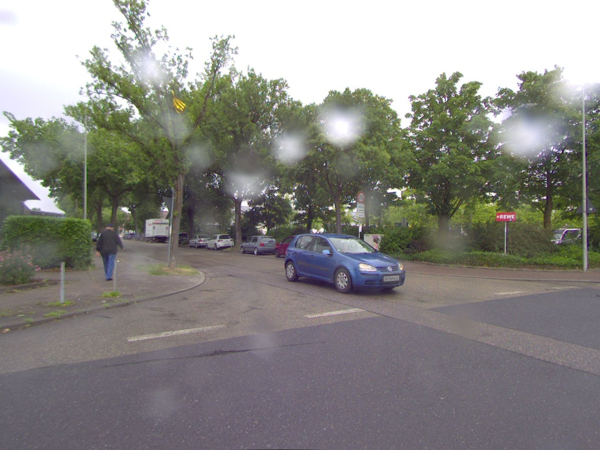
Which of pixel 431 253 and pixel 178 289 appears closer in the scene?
pixel 178 289

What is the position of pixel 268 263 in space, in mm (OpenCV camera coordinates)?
(-1434, 1642, 16586)

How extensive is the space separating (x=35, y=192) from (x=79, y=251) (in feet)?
103

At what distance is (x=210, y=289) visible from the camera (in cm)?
935

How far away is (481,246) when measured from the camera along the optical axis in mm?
20477

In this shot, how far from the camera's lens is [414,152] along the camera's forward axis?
19.8 m

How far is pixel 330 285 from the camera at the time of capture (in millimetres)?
10184

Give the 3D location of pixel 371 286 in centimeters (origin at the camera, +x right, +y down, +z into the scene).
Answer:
(186, 156, 984)

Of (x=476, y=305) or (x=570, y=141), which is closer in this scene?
(x=476, y=305)

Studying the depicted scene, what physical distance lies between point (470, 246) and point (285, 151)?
36.9 ft

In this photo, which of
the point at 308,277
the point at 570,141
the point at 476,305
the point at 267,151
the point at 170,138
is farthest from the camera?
the point at 267,151

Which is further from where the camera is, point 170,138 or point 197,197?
point 197,197

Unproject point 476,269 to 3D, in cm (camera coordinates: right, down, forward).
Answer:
(742, 181, 1591)

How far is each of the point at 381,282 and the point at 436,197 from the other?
12.6 meters

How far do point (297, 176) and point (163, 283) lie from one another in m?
9.70

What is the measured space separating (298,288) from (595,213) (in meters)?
21.6

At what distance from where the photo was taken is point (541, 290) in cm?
1035

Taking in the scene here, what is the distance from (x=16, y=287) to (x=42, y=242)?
438cm

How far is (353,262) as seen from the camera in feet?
30.3

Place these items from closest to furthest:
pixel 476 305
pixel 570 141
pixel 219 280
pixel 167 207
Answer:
pixel 476 305 < pixel 219 280 < pixel 167 207 < pixel 570 141

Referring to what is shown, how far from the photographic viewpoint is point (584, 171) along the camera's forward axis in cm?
1942

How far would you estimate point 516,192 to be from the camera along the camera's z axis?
22662 mm

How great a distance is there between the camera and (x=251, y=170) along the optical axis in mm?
26514
